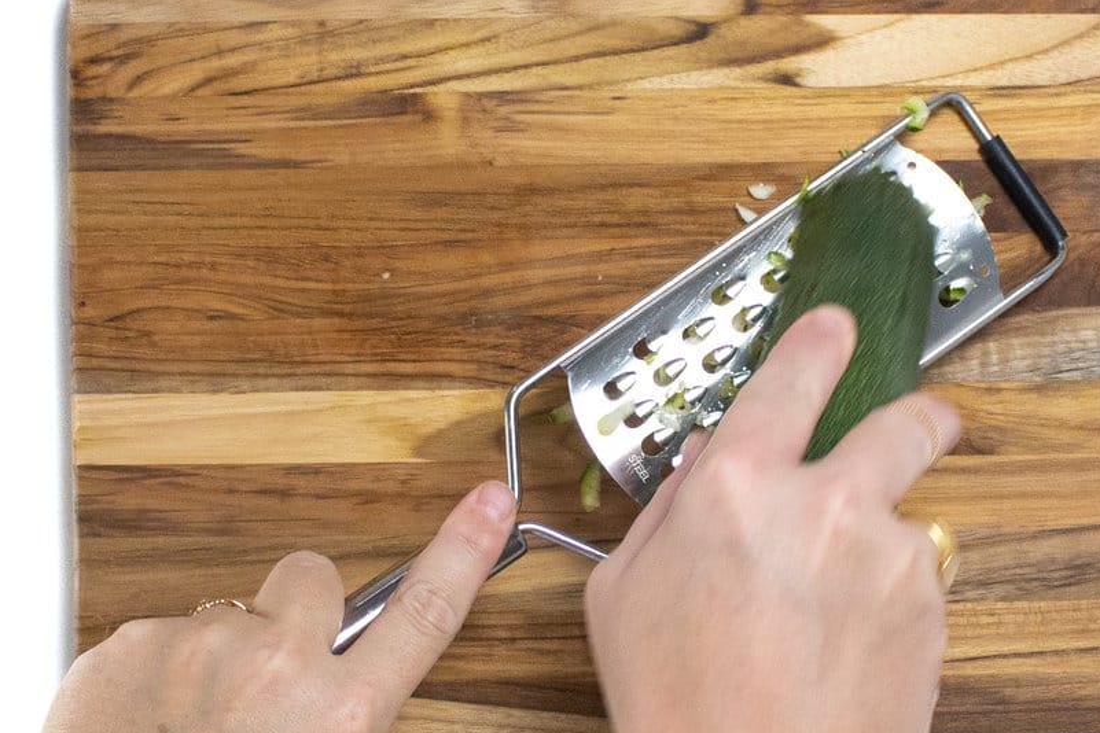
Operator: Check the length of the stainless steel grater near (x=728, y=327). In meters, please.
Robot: Roughly 0.263 m
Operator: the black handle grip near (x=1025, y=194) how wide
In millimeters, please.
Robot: Roughly 9 mm
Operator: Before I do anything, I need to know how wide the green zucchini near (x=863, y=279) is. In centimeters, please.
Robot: Roughly 4.5 cm
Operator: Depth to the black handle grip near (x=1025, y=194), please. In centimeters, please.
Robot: Roughly 60.2 cm
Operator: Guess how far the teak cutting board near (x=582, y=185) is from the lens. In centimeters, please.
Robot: Roughly 61.6 cm
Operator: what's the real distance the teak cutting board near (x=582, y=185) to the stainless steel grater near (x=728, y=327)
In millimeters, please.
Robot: Roughly 68 mm
